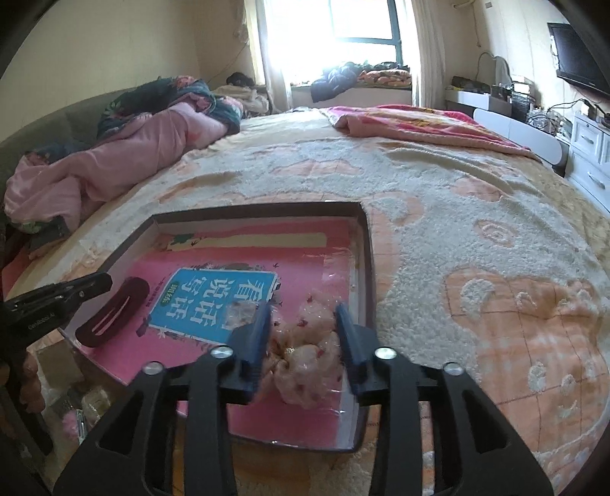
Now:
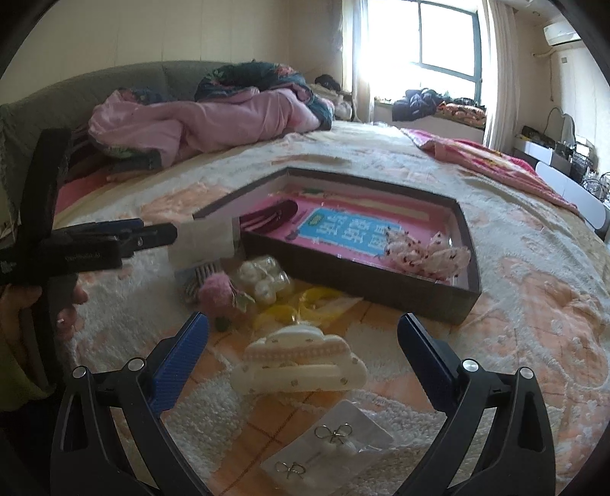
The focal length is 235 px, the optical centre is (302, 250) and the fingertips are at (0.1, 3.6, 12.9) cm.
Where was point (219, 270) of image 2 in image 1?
[71, 406]
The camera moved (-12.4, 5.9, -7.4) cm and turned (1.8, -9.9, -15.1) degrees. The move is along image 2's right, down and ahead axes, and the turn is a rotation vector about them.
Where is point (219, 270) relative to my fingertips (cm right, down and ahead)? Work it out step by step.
Match in image 1: (71, 406)
Lens distortion: too large to triangulate
Estimated depth ~ 18.3 cm
Right of the camera ~ -6.8 cm
Down from the camera ~ 1.6 cm
From the fingertips = (right, down, depth) - fingertips = (-6.8, 1.6, 18.3) - (0.1, 3.6, 12.9) = (-6.9, -2.0, 5.4) cm
Between the fingers? no
